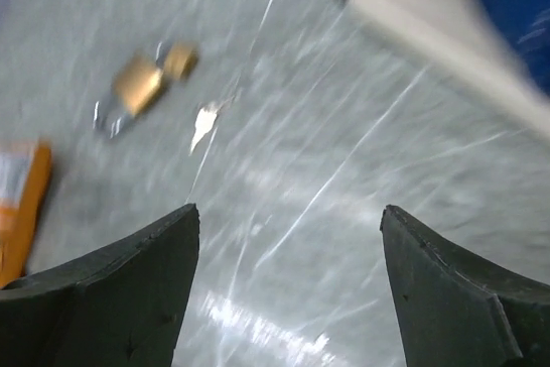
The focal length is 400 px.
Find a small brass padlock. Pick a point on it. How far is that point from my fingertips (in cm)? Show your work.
Where the fingertips would meet: pixel (290, 212), depth ≈ 14.9 cm
Small brass padlock: pixel (139, 84), depth ≈ 44.5 cm
Ahead = object depth - fingertip depth = 44.5 - 14.9 = 29.6 cm
Right of the fingertips ≈ -18.1 cm
Down from the fingertips ≈ -10.8 cm
Total distance = sqrt(ahead^2 + right^2 + down^2) = sqrt(29.6^2 + (-18.1)^2 + (-10.8)^2) = 36.3 cm
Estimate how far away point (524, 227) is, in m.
0.273
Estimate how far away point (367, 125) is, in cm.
34.2
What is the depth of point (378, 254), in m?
0.305
